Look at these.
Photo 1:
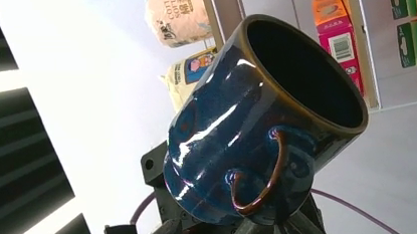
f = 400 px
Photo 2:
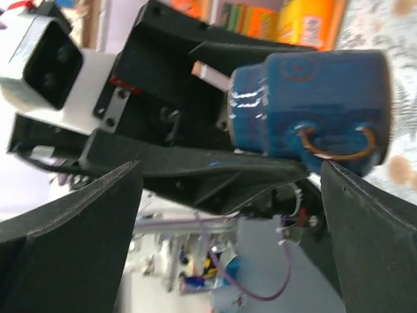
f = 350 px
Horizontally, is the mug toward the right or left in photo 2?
right
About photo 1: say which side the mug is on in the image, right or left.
right
